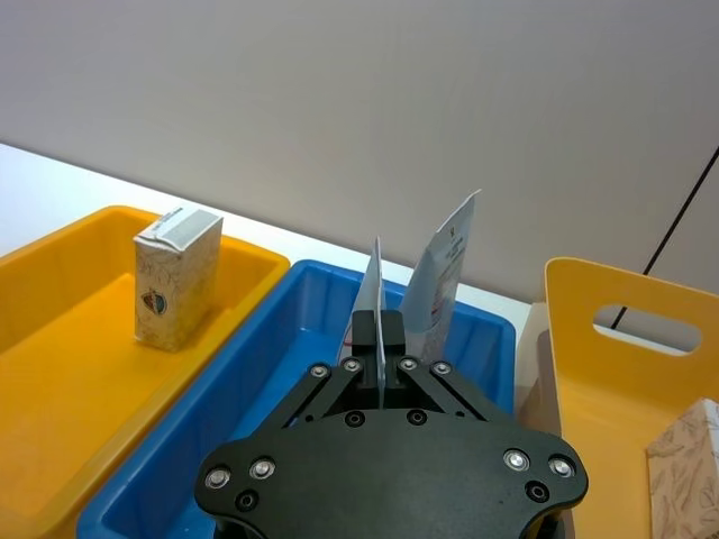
(1) What's the distance to the pale blue tapering tube located at column 443, row 273 from the camera position, in m? A rough figure will do.
Solution: 0.22 m.
(2) Along the viewing direction, how far away is point column 34, row 233, in m? A rough figure will do.
Solution: 0.43 m.
(3) Which is further into the scene, point column 413, row 418 or point column 128, row 496?
Solution: Point column 128, row 496.
